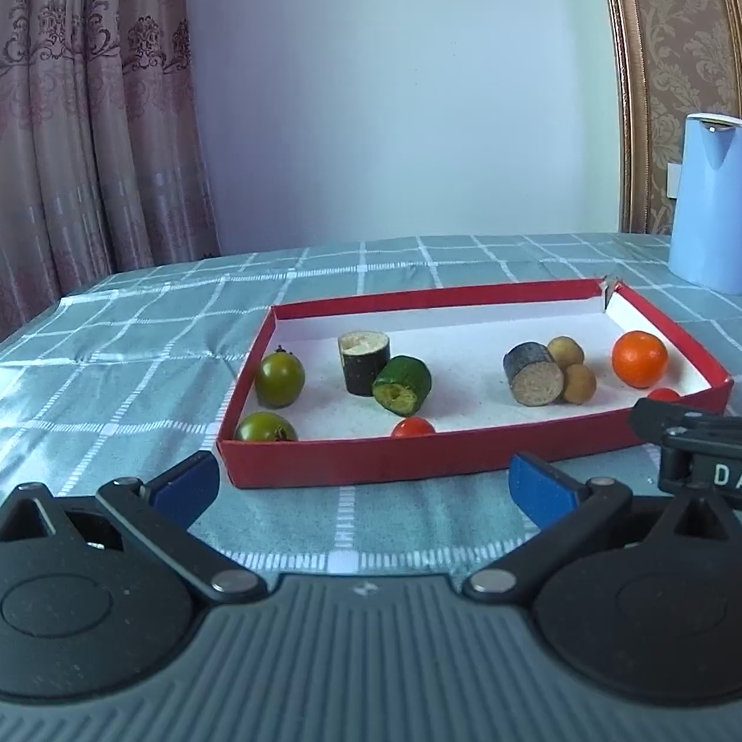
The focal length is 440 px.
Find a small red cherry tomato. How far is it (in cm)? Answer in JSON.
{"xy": [411, 425], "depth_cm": 22.8}
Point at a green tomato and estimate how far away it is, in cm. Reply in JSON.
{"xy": [280, 377], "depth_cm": 28.5}
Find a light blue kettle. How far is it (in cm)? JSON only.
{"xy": [717, 246], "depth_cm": 42.3}
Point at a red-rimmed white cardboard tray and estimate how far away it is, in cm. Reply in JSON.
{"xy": [460, 332], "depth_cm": 37.0}
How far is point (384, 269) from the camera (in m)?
0.557
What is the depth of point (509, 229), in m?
1.139
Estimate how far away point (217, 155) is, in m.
1.253
